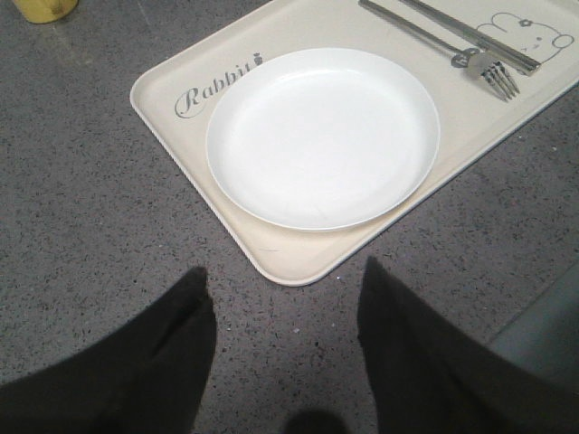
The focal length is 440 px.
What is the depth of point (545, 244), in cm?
29.5
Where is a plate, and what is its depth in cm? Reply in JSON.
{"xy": [324, 136], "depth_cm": 36.5}
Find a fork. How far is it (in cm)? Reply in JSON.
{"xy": [481, 63], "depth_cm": 37.6}
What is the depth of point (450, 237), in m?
0.307
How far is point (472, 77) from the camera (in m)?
0.380
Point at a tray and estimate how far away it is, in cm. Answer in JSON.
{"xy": [175, 95], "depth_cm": 41.6}
